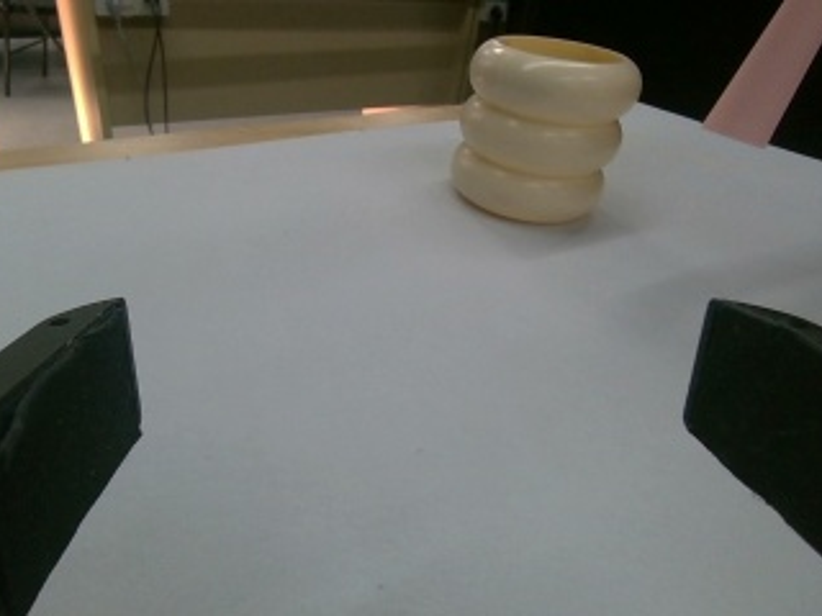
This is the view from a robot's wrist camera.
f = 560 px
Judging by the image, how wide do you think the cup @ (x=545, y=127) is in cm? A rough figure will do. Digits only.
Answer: 10
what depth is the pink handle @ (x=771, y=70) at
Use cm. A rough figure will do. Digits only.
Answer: 26
